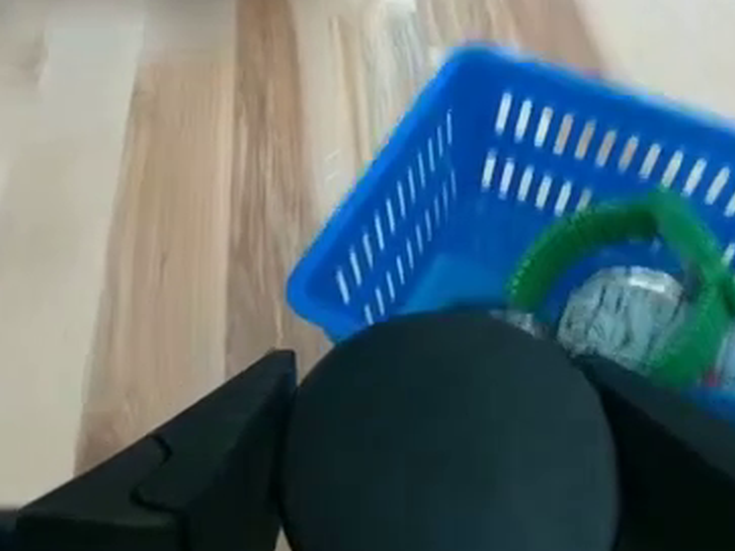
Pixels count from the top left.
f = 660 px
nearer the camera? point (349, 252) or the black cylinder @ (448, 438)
The black cylinder @ (448, 438), it seems.

